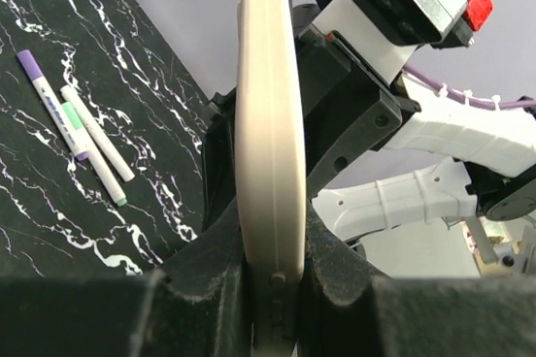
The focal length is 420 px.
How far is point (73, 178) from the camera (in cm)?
41.7
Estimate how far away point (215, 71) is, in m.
0.747
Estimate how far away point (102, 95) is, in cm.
50.3
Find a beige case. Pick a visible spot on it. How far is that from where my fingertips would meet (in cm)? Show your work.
Where the fingertips would meet: pixel (273, 197), depth ~ 14.9 cm
Beige case: pixel (268, 155), depth ~ 7.4 cm
Forward = object depth - fingertip depth = 7.4 - 14.9 = -7.5 cm
Right of the fingertips ~ 0.0 cm
Down from the fingertips ~ -1.6 cm
Total distance = sqrt(forward**2 + right**2 + down**2) = sqrt((-7.5)**2 + 0.0**2 + (-1.6)**2) = 7.7 cm
